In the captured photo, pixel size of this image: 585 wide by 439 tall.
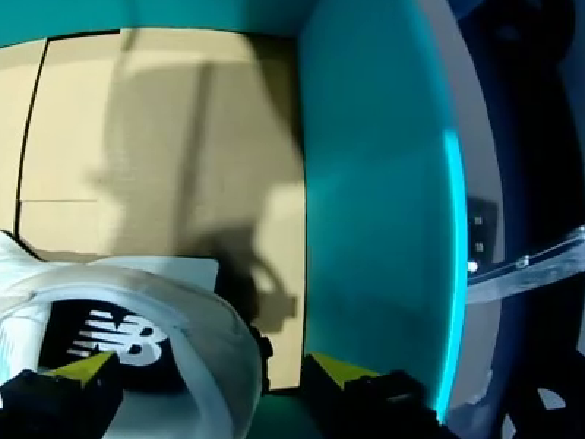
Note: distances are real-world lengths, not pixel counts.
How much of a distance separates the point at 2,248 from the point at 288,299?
20.0 cm

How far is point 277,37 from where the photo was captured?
23.3 centimetres

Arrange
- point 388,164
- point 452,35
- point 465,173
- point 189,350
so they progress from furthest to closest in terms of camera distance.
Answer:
point 452,35, point 465,173, point 388,164, point 189,350

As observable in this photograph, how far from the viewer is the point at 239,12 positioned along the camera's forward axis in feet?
0.64

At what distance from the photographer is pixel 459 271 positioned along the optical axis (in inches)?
3.72

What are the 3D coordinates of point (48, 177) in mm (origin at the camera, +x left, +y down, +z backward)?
(167, -34, -167)

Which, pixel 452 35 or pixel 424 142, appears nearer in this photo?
pixel 424 142

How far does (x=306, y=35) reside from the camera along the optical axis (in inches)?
8.48

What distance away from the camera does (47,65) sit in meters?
0.17

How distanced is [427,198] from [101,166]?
19.6cm

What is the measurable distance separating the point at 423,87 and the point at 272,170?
0.440 feet

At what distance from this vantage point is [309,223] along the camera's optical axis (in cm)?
22.0

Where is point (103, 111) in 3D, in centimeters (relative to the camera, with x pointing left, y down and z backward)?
(13.2, -8.2, -18.4)

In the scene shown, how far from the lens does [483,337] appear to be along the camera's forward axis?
0.30m

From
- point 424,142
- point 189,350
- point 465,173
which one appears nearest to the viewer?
point 189,350

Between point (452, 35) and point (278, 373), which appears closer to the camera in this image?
point (278, 373)

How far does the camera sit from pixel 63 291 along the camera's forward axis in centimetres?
8.9

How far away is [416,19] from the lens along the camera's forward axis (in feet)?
0.34

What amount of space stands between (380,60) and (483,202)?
256mm

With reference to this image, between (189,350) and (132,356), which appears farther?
(132,356)

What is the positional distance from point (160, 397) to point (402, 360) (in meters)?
0.12

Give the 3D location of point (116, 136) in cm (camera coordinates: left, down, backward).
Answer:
(12.0, -6.1, -18.6)

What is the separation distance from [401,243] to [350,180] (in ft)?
0.18
